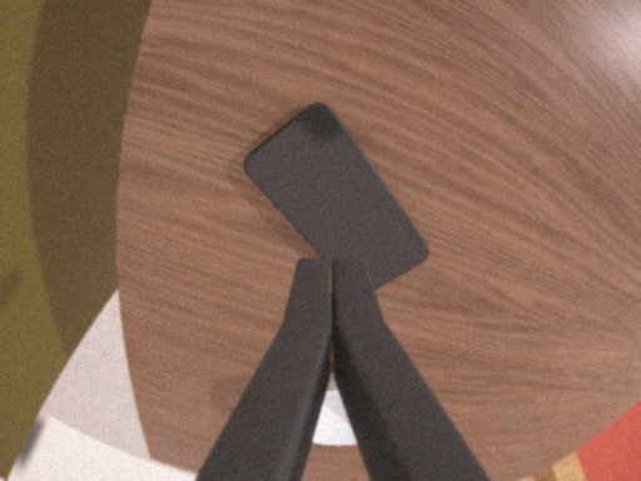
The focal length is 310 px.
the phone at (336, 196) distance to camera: 207 millimetres.
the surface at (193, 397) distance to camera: 360 millimetres.
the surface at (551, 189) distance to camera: 209 millimetres.
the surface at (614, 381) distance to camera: 411 millimetres.
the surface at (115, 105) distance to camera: 596 millimetres.
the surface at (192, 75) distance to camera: 172 millimetres.
